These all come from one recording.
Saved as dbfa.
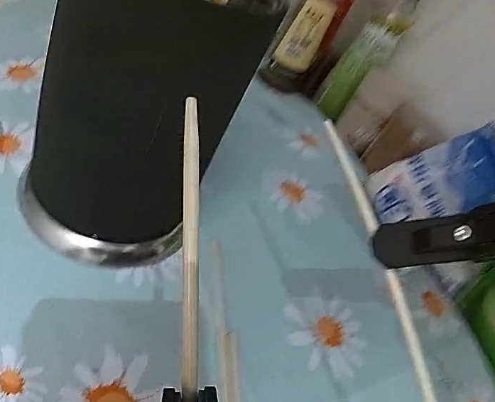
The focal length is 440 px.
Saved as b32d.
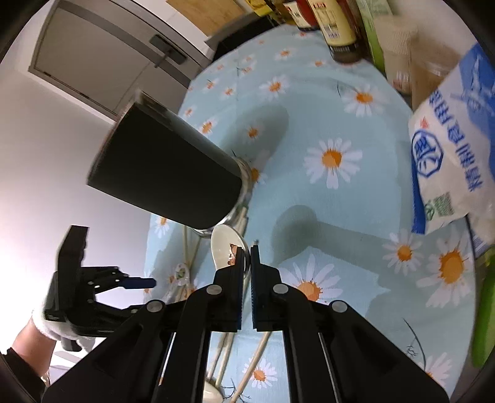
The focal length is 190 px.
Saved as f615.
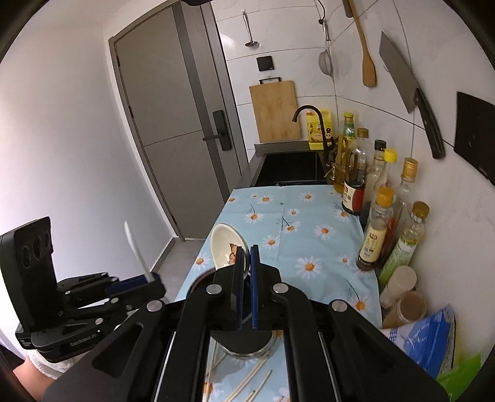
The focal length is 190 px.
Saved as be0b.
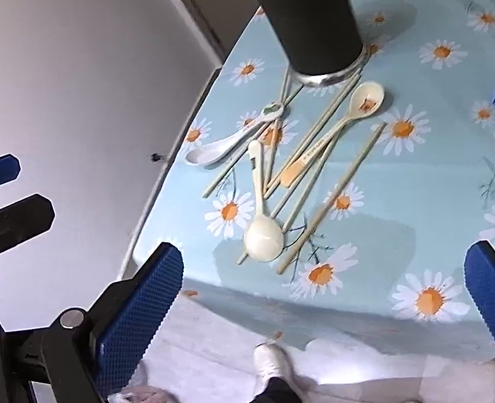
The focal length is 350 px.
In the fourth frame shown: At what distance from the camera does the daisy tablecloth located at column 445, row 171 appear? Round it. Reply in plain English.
The camera is 0.29 m from the daisy tablecloth located at column 445, row 171.
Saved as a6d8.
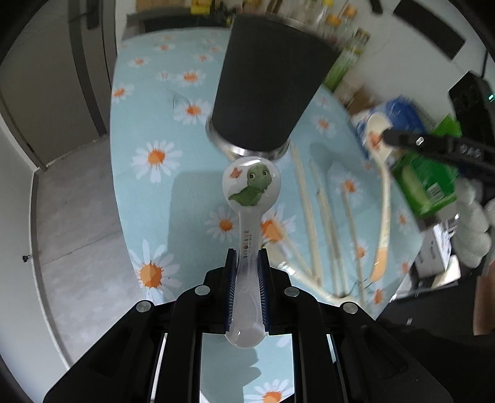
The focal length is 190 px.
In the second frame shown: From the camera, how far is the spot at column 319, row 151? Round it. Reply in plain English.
It's roughly 0.19 m from the lens.
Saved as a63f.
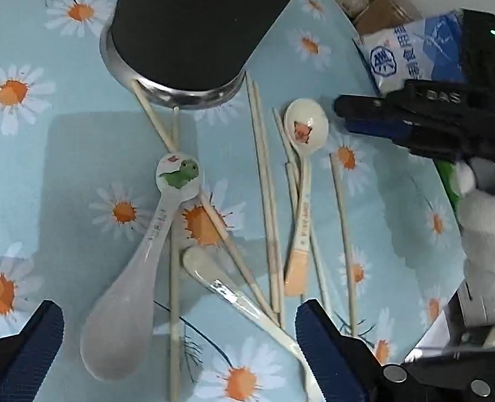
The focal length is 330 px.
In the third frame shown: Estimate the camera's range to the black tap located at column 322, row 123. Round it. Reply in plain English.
0.85 m.
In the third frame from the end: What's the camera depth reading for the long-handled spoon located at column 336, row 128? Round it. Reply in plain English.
It's roughly 0.37 m from the lens.
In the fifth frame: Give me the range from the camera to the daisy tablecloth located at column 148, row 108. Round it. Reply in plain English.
The depth is 0.23 m.
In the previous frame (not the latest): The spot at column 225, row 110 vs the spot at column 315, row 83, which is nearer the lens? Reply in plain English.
The spot at column 315, row 83 is closer to the camera.
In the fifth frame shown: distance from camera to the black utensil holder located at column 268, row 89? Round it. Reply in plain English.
0.15 m from the camera.
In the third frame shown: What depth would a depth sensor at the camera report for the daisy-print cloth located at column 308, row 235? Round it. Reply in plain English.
Close to 0.50 m.
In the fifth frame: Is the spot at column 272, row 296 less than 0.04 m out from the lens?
No
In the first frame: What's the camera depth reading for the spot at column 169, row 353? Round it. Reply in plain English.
The depth is 0.22 m.
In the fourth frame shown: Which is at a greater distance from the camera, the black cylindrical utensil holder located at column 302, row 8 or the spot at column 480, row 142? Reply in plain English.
The more distant is the black cylindrical utensil holder located at column 302, row 8.
